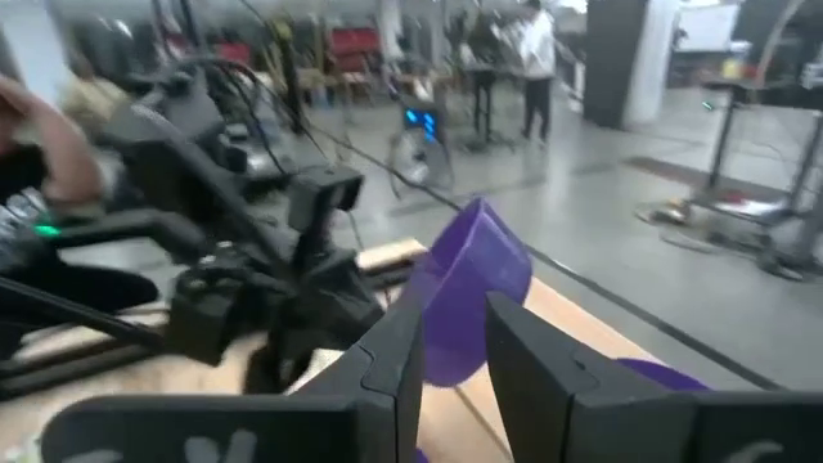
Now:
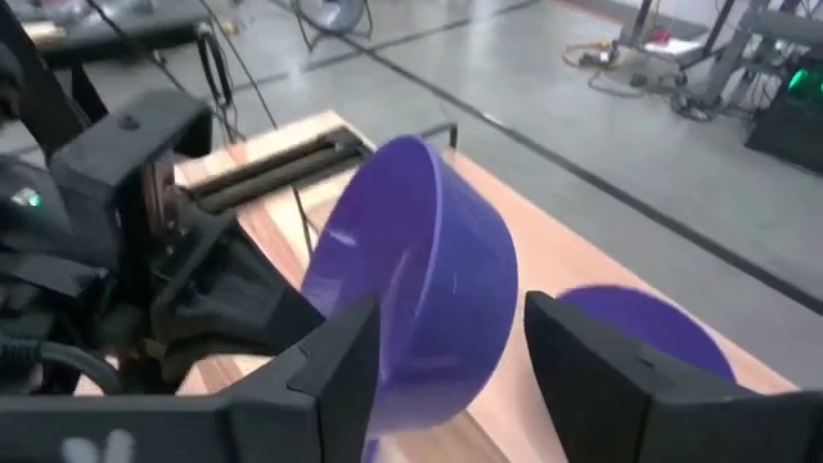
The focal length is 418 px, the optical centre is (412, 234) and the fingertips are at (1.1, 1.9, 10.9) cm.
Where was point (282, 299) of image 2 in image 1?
[372, 310]
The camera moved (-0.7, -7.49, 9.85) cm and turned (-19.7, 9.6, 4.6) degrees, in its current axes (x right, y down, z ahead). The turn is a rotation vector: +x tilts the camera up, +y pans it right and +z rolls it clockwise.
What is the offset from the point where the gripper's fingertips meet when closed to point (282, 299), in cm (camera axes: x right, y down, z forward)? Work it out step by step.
In image 1: (372, 310)
Lens distortion: small
Corrected for the turn = (372, 310) rotated by (19.7, -9.6, -4.6) degrees = (300, 171)
Parallax in y = 171 - 299 = -128 px
Pixels from centre = 171 - 234 = -63 px
Depth = (focal length * move down - pixels from centre * move ahead) / parallax = (418 * (-7.49) - (-63) * 9.85) / (-128) = (-3130.82 - (-620.55)) / (-128) = -2510.27 / (-128) = 19.6 cm
Right of the camera = (x - centre x) * depth / focal length = (282 - 412) * 19.6 / 418 = -6.1 cm
Down from the camera = (y - centre y) * depth / focal length = (299 - 234) * 19.6 / 418 = 3.0 cm
From the fingertips = (right, down, depth) - fingertips = (-6.1, 3.0, 19.6) - (1.1, 1.9, 10.9) = (-7.2, 1.1, 8.7) cm
Is that point where the fingertips would close? no
